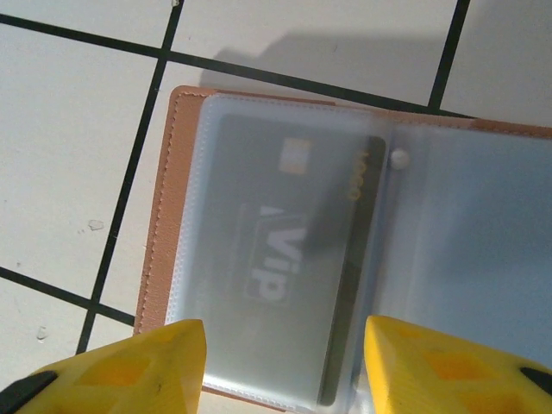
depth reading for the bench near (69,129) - 13.4 cm.
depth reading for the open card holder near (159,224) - 12.0 cm.
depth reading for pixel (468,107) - 11.1 cm.
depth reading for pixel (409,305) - 10.4 cm.
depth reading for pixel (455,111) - 11.1 cm.
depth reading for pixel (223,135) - 11.5 cm.
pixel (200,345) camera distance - 9.0 cm.
